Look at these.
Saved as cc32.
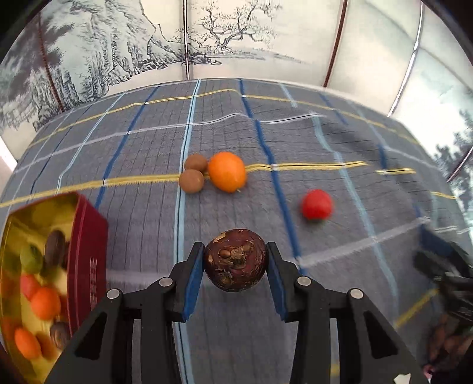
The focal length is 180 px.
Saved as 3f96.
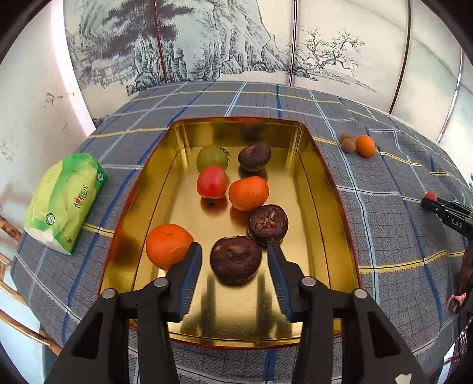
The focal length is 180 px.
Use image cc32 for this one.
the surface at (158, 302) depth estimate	0.061 m
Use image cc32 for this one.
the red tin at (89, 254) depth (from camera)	0.110 m
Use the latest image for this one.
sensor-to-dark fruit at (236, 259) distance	0.131 m
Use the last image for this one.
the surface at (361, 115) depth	0.379 m
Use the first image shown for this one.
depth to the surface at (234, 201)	0.180 m
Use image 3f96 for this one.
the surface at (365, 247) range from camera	0.157 m
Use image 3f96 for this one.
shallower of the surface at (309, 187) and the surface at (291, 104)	the surface at (309, 187)
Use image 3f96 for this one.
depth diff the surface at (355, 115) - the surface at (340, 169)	0.136 m
